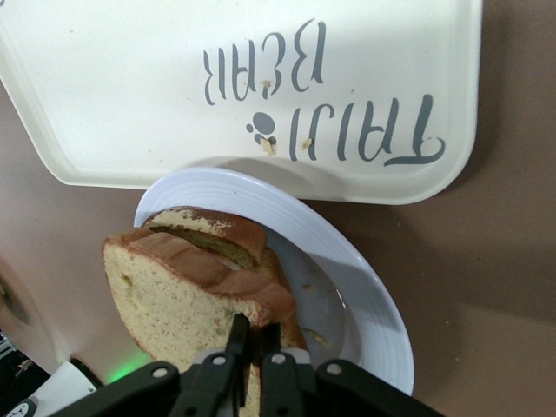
Q1. From this vantage point, how far off is the plate at <348, 261>?
[a] 32.7 centimeters
[b] 16.5 centimeters
A1. [b] 16.5 centimeters

Q2. Verify: the surface at <89, 36> has smaller depth from the camera than the surface at <369, 200>.
[a] Yes
[b] No
A2. [b] No

Q3. i need the depth for the surface at <258, 59>
[a] 17.6 centimeters
[b] 33.0 centimeters
[c] 62.0 centimeters
[d] 9.4 centimeters
A3. [a] 17.6 centimeters

Q4. The surface at <252, 94> and the plate at <348, 261>: distance?
[a] 10.5 centimeters
[b] 6.5 centimeters
A4. [a] 10.5 centimeters

